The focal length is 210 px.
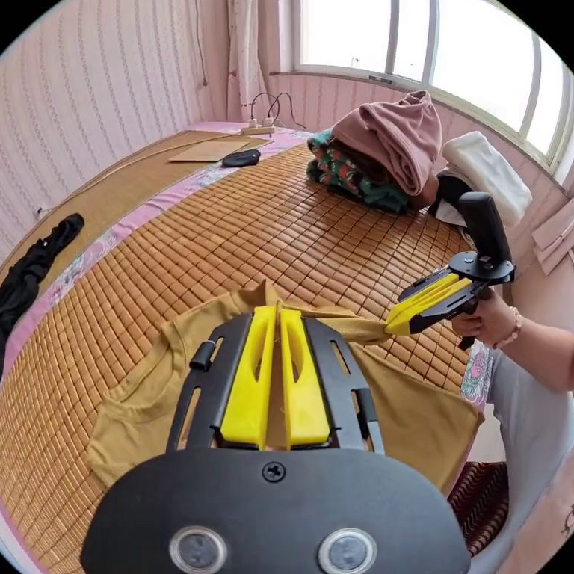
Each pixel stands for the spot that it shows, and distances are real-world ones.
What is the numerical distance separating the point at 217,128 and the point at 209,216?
1299 mm

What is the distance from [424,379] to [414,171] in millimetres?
491

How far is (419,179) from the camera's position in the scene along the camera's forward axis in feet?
1.474

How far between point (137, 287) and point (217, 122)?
1.809 meters

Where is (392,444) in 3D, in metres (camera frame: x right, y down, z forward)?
(0.175, 0.250, 0.257)

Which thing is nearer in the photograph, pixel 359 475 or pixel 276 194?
pixel 359 475

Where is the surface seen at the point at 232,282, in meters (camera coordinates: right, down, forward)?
(-0.121, -0.011, 0.455)

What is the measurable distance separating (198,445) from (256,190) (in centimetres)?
75.1

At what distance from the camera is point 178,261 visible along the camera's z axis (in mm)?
490

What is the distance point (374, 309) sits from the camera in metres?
0.411

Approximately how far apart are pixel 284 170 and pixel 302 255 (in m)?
0.510

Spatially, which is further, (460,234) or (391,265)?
(460,234)

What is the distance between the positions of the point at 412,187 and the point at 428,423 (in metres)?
0.553

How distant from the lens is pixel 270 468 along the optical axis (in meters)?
0.043

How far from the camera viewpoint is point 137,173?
3.016 ft

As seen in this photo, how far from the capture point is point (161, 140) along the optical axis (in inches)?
52.72

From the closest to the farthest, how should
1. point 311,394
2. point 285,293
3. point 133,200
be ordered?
point 311,394
point 285,293
point 133,200

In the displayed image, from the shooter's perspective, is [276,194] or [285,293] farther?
[276,194]

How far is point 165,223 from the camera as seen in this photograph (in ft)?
1.956

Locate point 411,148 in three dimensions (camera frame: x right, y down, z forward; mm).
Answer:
(342, -391, 458)

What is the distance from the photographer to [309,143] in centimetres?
61.6

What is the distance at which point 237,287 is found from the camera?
1.467ft

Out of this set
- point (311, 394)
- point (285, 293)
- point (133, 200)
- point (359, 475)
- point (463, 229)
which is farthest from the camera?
point (133, 200)
